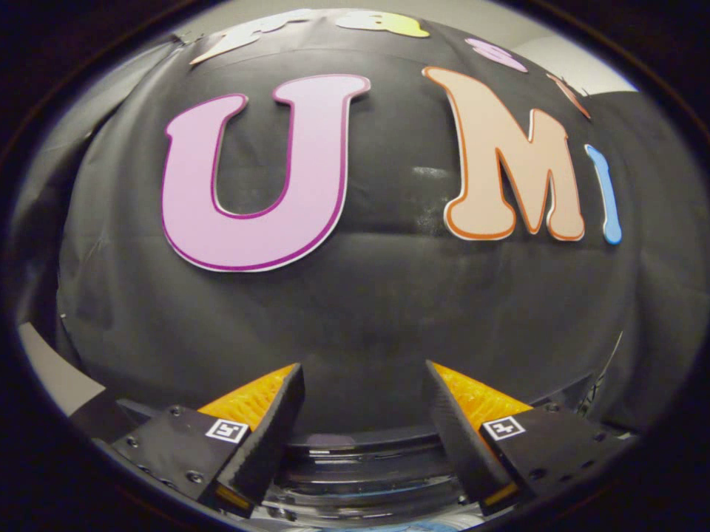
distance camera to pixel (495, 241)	0.261 m
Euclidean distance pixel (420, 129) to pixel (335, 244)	0.190 m
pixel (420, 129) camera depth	0.240 m
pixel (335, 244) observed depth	0.253 m
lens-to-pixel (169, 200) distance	0.243 m
